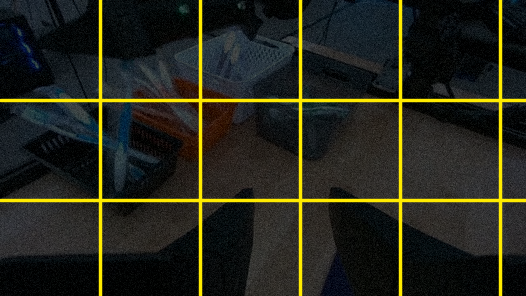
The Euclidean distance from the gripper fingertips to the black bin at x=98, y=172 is 33 cm.
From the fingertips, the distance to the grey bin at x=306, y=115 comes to 26 cm.
